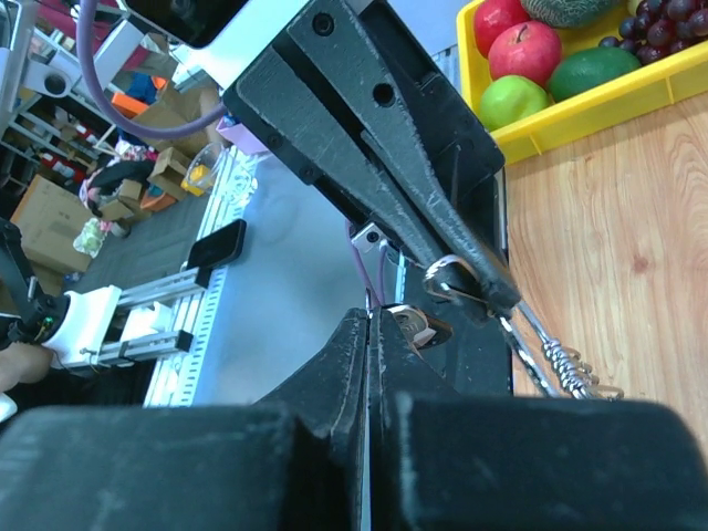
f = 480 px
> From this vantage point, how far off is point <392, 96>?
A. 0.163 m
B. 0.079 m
A
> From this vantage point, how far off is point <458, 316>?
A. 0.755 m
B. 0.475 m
B
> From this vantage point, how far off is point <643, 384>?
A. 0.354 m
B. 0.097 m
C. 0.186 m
A
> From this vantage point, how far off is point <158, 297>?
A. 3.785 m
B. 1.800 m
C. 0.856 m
C
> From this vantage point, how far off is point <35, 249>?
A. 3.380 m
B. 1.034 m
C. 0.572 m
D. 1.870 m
A
